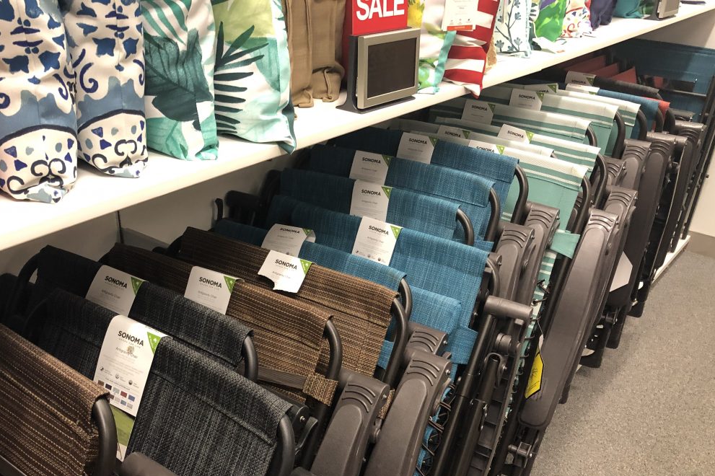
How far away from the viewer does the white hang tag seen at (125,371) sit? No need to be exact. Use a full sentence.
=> The camera depth at the white hang tag seen at (125,371) is 4 feet.
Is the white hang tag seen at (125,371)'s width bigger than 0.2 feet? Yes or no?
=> Yes.
